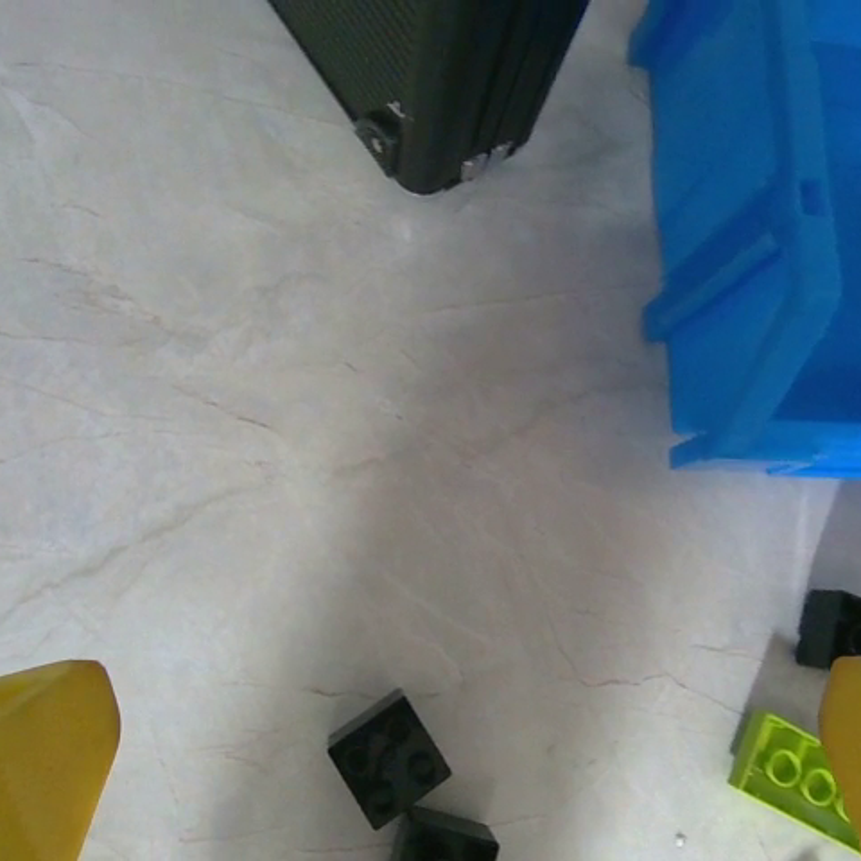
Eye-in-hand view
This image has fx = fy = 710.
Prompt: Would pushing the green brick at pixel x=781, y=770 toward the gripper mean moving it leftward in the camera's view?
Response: Yes

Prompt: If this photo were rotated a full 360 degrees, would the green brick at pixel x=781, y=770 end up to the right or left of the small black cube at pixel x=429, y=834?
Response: Right

